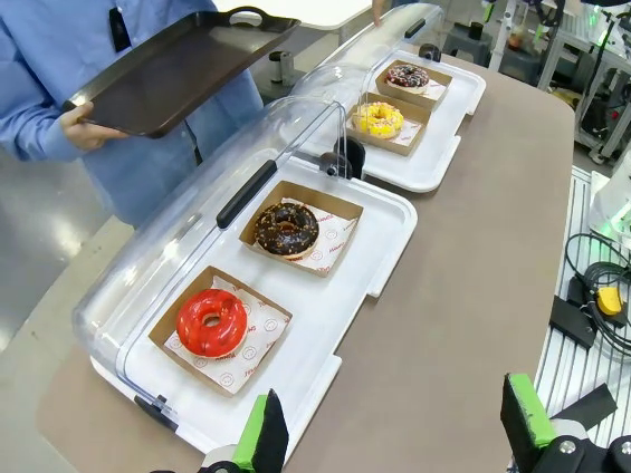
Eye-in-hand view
[request] Which horizontal direction does the yellow donut at <381, 119> take toward the red donut at <212, 320> in this image, right or left? Return JSON.
[reply] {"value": "left"}
[request] The dark sprinkled donut at <405, 75> is the destination. Which way should the red donut at <212, 320> be pushed: left or right? Return JSON.
[reply] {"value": "right"}
[request] What horizontal direction, left or right, takes the chocolate donut at <286, 228> to the dark sprinkled donut at <405, 75> in this picture? Return JSON.
[reply] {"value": "right"}
